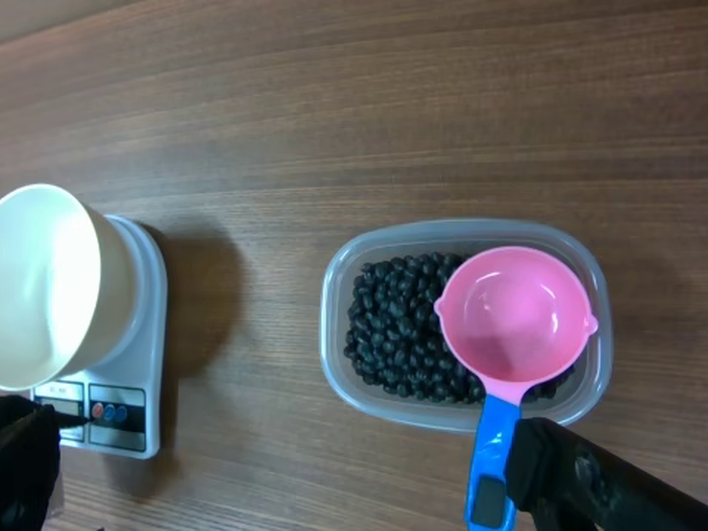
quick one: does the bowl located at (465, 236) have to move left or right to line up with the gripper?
left
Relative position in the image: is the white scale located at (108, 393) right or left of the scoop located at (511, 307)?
left
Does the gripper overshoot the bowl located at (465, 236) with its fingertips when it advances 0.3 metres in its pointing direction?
yes
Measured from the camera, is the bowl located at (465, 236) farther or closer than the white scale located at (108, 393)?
closer
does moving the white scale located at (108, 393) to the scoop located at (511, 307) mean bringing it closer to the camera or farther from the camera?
closer
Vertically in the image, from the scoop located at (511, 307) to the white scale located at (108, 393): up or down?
down
